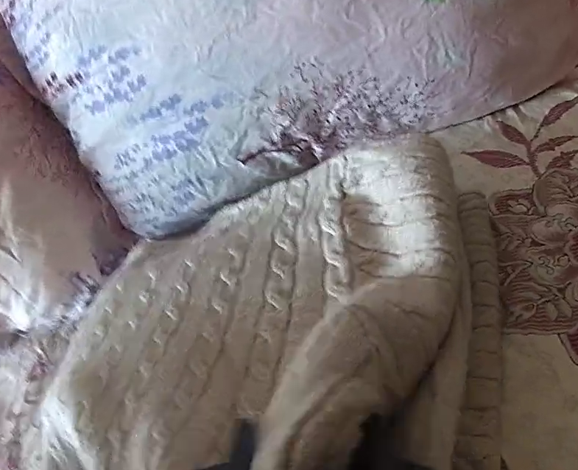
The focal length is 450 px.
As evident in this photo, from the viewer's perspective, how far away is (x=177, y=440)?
0.500ft

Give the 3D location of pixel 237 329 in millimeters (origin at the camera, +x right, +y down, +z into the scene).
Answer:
(-22, 40, 189)

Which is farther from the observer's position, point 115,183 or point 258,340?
point 115,183

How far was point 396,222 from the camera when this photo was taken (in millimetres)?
187

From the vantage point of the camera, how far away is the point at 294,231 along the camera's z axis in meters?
0.226

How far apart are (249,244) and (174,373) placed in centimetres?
8.1

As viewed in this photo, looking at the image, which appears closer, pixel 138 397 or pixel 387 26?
pixel 138 397

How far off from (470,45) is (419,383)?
20.8 cm

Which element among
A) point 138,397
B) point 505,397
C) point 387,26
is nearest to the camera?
point 505,397

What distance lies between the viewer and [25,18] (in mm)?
285

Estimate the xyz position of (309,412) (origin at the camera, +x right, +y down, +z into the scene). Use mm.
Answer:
(5, 43, 104)

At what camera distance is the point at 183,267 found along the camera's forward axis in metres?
0.248

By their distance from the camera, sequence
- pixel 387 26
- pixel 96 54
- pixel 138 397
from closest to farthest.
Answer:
1. pixel 138 397
2. pixel 387 26
3. pixel 96 54

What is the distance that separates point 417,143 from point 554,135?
0.112m

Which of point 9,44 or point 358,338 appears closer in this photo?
point 358,338

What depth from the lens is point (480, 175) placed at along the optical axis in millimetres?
255

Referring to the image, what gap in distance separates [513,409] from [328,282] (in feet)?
0.297

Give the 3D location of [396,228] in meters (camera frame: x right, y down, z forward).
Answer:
(0.044, -0.004, 0.184)

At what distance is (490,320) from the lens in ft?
0.567

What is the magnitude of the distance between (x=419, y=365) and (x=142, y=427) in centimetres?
11.1

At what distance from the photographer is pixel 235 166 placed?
32.4 centimetres

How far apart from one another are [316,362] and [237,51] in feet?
0.671

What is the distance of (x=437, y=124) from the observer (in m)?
0.299
